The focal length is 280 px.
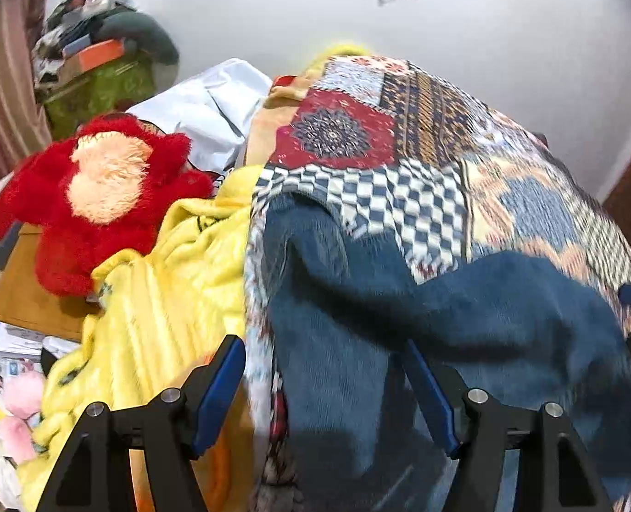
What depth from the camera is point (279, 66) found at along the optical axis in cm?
114.2

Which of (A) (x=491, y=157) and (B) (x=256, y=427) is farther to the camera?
(A) (x=491, y=157)

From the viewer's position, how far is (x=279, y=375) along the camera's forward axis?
0.559ft

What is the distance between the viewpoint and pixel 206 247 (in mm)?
265

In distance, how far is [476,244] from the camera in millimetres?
272

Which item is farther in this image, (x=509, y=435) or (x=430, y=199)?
(x=430, y=199)

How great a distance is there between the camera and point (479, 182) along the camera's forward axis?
0.303 m

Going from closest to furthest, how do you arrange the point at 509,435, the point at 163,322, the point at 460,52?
1. the point at 509,435
2. the point at 163,322
3. the point at 460,52

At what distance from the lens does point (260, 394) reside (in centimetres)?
16.0

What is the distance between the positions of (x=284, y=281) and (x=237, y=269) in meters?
0.072

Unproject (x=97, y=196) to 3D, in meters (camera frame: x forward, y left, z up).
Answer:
(0.254, 0.257, 0.073)

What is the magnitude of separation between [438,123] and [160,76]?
145.6 cm

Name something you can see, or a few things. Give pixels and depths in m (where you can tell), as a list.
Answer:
- white pillow (205, 105): 0.554 m
- yellow blanket (154, 302): 0.175 m
- red plush toy (104, 192): 0.261 m
- blue denim garment (439, 321)
- patchwork bedcover (416, 123): 0.425 m

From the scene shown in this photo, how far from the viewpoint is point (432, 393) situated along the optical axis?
0.078 meters

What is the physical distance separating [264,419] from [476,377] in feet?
0.410

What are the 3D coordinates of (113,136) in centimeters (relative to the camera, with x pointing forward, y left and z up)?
(28.9, 27.9, 16.7)

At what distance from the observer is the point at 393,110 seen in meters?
0.441

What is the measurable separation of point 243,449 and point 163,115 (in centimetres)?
59.3
